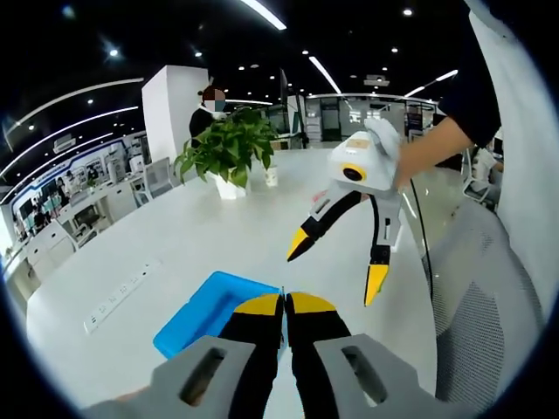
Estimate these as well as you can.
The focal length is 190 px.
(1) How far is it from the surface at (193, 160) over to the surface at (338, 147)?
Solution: Straight-line distance, the surface at (193, 160) to the surface at (338, 147): 54.8 cm.
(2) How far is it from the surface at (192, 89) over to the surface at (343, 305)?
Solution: Straight-line distance, the surface at (192, 89) to the surface at (343, 305): 381.5 cm.
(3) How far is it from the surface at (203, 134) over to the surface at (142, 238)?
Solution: Straight-line distance, the surface at (203, 134) to the surface at (142, 238): 45.2 cm.
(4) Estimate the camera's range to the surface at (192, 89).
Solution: The distance from the camera to the surface at (192, 89) comes out to 260.4 cm.
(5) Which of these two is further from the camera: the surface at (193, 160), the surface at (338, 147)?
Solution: For the surface at (193, 160) versus the surface at (338, 147), the deeper object is the surface at (193, 160).
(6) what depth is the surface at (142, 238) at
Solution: The depth of the surface at (142, 238) is 49.4 cm.
